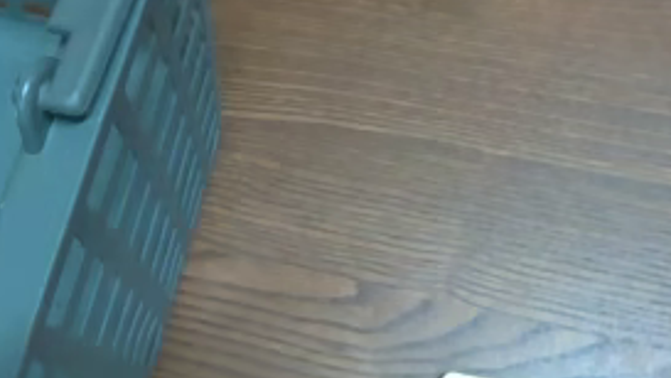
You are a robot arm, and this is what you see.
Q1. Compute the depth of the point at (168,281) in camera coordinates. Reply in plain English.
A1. Maybe 0.378 meters.

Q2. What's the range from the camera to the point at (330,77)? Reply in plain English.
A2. About 0.475 meters from the camera.

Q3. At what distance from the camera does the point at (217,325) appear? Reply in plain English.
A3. Close to 0.428 meters.

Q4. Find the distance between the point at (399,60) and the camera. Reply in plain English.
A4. Around 0.477 meters.

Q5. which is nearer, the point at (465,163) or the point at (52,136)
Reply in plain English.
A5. The nearer one is the point at (52,136).

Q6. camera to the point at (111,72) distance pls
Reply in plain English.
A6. Approximately 0.178 meters.

